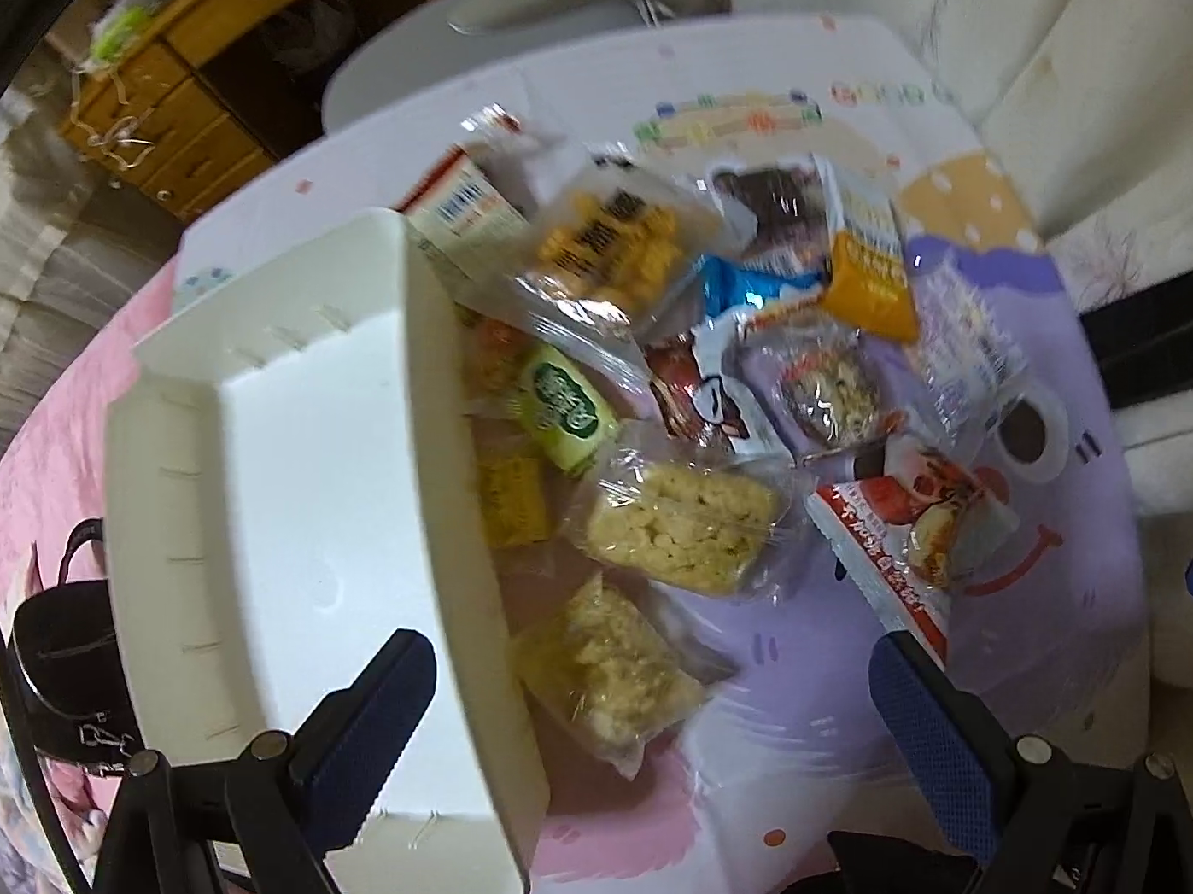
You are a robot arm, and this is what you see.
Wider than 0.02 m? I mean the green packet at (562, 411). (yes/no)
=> yes
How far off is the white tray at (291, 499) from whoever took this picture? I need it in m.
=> It's 0.282 m away.
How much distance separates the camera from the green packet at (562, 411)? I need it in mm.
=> 260 mm from the camera.
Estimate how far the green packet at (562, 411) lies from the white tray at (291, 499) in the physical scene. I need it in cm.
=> I'd say 19.3 cm.
